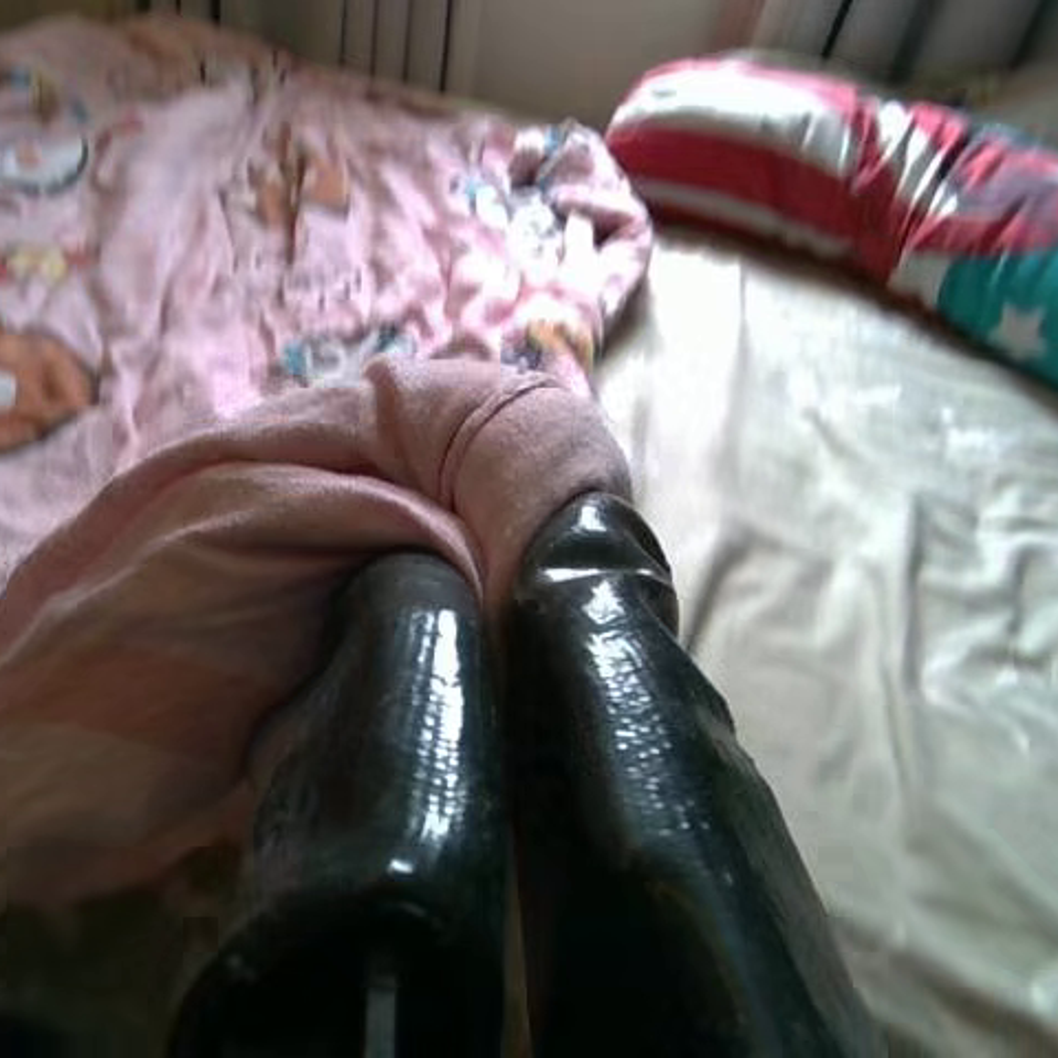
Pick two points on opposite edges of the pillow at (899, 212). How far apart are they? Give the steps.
Physical size: about 20.4 cm
Edges: (871, 276), (946, 109)
Size in the image = sqrt((946 - 871)^2 + (276 - 109)^2) = 183 px
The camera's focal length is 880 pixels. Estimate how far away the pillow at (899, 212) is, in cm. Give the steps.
Depth = focal length * physical size / size in the image = 880 * 20.4 / 183 = 98.1 cm
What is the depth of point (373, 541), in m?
0.090
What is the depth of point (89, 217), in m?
0.861
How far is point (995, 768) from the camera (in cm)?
50.6
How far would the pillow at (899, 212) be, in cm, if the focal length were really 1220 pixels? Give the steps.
Depth = focal length * physical size / size in the image = 1220 * 20.4 / 183 = 136.0 cm
